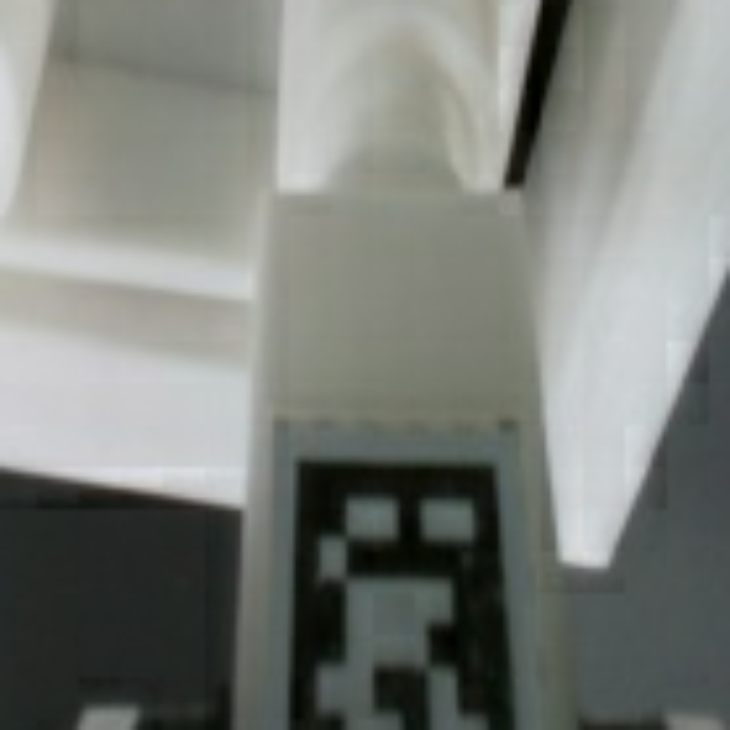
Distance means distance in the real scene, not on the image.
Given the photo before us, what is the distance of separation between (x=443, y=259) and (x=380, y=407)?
0.01m

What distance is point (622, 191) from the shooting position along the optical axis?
0.398 feet

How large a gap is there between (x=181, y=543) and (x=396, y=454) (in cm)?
13.4

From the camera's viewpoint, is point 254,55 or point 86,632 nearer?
point 254,55

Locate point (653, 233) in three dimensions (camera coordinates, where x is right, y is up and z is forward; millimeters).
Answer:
(43, 11, 124)

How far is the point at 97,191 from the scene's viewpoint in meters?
0.13

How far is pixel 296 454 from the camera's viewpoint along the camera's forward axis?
77 mm

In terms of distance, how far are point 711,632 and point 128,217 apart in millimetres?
167

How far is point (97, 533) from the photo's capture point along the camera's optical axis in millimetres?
199

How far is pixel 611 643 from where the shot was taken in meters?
0.23

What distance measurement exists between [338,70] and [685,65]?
0.158 feet

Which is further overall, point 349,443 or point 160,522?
point 160,522

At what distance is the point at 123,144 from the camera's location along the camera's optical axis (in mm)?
139

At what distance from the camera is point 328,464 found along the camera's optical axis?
0.08 metres

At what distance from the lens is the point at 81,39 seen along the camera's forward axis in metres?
0.14

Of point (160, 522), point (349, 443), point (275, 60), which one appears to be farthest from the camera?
point (160, 522)

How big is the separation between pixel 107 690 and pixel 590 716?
13.6cm

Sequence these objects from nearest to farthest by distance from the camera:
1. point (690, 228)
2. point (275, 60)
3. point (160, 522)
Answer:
point (690, 228)
point (275, 60)
point (160, 522)

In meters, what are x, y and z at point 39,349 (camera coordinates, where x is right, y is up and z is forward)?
(-0.053, 0.001, 0.133)

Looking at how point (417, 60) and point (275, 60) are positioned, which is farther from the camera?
point (275, 60)

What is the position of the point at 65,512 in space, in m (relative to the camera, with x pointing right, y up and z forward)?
(-0.071, -0.020, 0.195)

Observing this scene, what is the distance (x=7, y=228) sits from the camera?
12.6cm

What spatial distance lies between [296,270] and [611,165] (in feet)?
0.20
